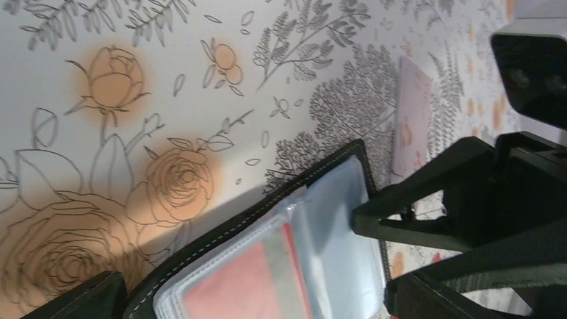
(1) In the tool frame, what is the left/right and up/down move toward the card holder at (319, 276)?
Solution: To line the gripper up with the card holder at (319, 276) in its own frame, it should move 28 mm to the right and 38 mm down.
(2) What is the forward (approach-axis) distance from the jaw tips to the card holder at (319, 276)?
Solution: Counting only the direction the gripper points, the card holder at (319, 276) is ahead of the jaw tips by 47 mm.
